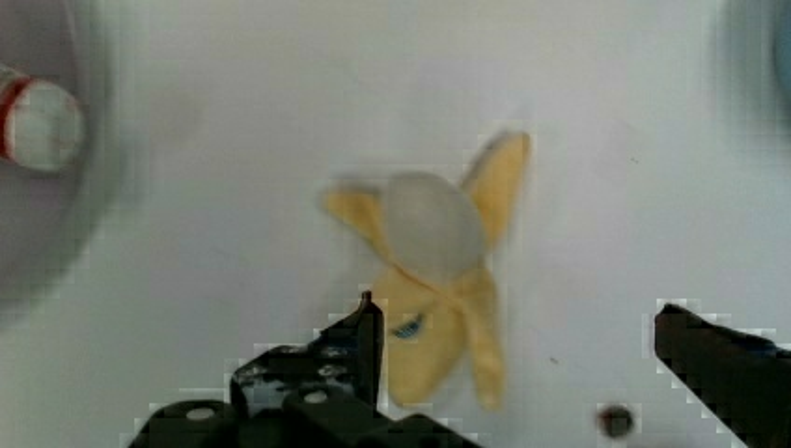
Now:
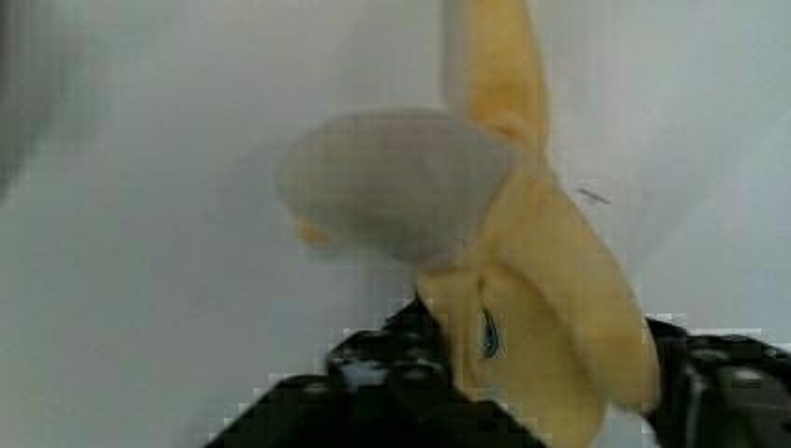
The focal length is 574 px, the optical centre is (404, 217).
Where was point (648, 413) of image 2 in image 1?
on the gripper
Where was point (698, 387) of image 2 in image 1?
on the gripper
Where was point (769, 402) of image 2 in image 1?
on the gripper
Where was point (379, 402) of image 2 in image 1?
on the gripper
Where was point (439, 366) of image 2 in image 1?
on the gripper
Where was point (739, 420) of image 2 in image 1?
on the gripper
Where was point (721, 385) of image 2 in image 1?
on the gripper
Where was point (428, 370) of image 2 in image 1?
on the gripper
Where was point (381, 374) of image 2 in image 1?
on the gripper
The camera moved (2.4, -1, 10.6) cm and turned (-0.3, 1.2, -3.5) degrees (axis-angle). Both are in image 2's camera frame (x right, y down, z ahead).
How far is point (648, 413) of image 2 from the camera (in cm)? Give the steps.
Same point in image 1: it moves with the camera, so can't triangulate
Depth by eye ≈ 14.2 cm
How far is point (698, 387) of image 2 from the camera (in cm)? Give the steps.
Same point in image 1: it moves with the camera, so can't triangulate
Depth by eye ≈ 11.8 cm
